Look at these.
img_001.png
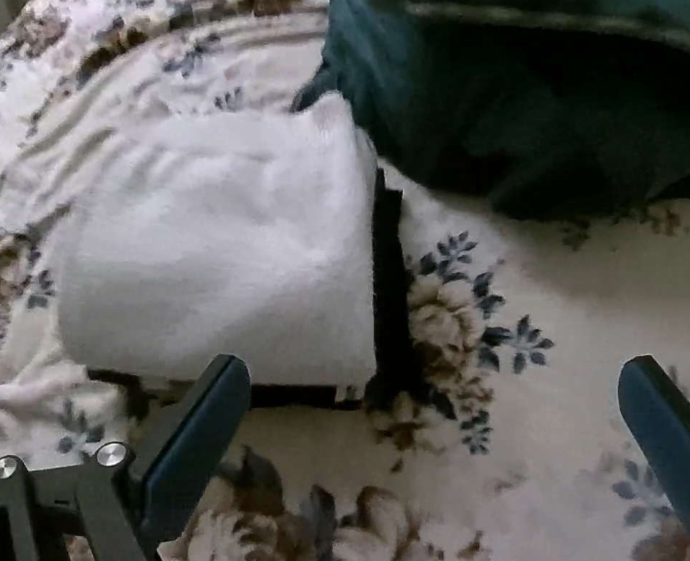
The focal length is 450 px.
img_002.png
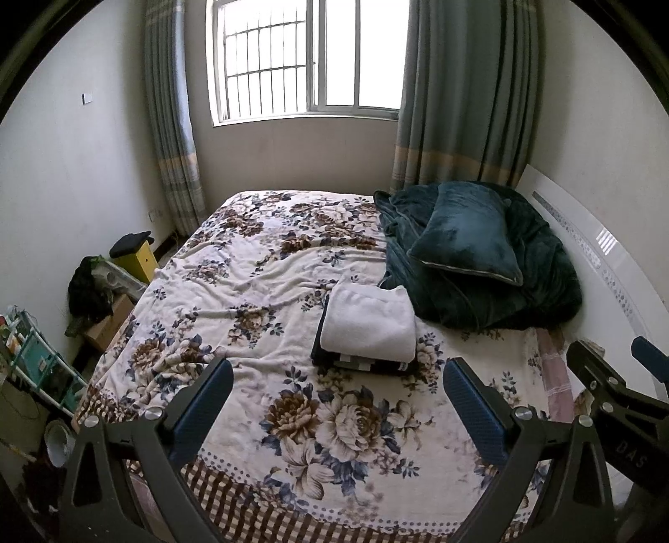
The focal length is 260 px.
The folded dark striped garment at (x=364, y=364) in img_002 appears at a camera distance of 66cm.
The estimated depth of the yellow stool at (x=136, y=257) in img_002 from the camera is 133cm.
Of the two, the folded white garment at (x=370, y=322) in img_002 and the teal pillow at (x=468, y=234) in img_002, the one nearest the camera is the folded white garment.
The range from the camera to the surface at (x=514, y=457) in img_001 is 41cm.
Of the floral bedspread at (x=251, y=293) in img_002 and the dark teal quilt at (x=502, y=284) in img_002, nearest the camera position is the dark teal quilt.
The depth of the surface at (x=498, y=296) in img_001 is 48cm.
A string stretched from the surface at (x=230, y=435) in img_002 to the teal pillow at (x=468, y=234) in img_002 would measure 94cm.
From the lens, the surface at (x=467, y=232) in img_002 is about 79cm away.
